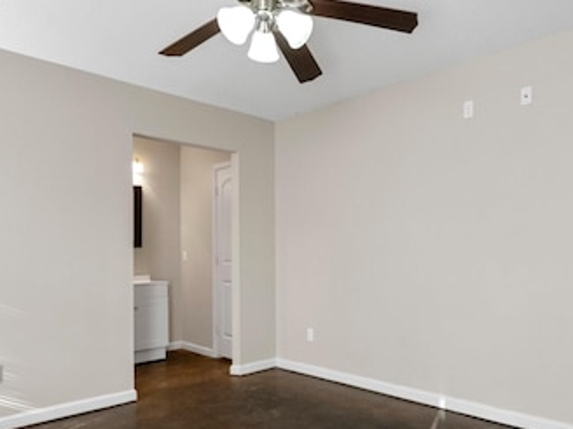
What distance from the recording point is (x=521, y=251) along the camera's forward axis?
2.85m

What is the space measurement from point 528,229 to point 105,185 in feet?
9.98

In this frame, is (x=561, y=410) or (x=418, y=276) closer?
(x=561, y=410)

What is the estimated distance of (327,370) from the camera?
13.6 feet

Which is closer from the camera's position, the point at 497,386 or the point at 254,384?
the point at 497,386

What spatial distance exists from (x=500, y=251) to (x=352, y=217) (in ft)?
4.59

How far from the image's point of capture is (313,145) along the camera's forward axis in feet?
14.7

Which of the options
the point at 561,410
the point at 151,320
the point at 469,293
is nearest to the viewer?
the point at 561,410

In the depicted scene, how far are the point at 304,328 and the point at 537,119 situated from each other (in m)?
2.71

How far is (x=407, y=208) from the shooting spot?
11.8ft

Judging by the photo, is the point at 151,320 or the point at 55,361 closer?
the point at 55,361

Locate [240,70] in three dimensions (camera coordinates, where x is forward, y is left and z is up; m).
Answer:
(3.62, 0.30, 1.02)

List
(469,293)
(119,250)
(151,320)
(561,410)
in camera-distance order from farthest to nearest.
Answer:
(151,320), (119,250), (469,293), (561,410)

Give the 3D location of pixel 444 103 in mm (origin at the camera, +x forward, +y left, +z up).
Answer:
(3382, -1163, 797)

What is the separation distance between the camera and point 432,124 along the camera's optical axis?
11.3 feet

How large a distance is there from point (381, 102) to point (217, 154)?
7.12 feet

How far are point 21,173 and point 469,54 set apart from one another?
3.09 meters

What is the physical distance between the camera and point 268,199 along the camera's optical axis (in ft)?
15.8

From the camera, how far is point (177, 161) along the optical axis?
5952mm

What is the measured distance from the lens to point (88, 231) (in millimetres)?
3726

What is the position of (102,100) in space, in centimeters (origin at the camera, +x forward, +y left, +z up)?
(385, 131, 82)

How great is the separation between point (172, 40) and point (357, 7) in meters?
1.56

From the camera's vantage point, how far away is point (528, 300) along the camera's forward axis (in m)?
2.79
